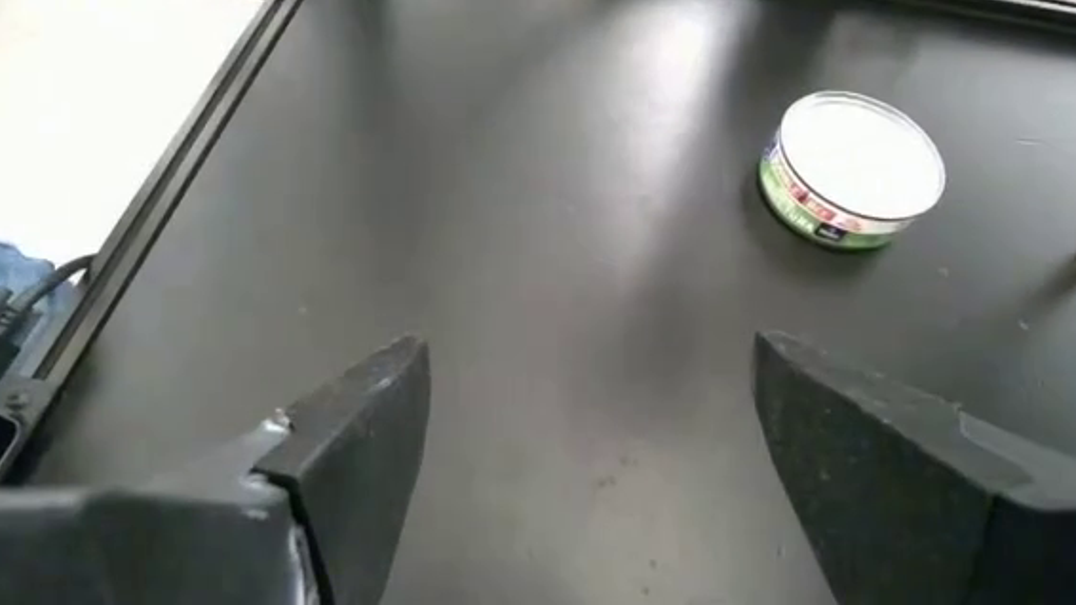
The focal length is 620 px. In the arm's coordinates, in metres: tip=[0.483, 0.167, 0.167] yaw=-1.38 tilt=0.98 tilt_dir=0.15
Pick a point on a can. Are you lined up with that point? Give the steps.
Can: at (850, 166)
Where the gripper would land, going straight down: (522, 545)
Offset right in the image ~ 0.164 m
Offset up in the image ~ 0.174 m
Image right, in the arm's axes = (cos(yaw), sin(yaw)) = (cos(-1.38), sin(-1.38)) = (0.190, -0.982)
Image up, in the arm's axes = (-sin(yaw), cos(yaw)) = (0.982, 0.190)
Move = offset right * image right + offset up * image up = 0.164 * (0.190, -0.982) + 0.174 * (0.982, 0.190) = (0.202, -0.128) m
New position = tip + move = (0.483, 0.167) + (0.202, -0.128) = (0.685, 0.039) m
Length of the move = sqrt(0.202**2 + (-0.128)**2) = 0.239 m
Lined up (within 0.02 m)? 0.239 >= 0.02, so no
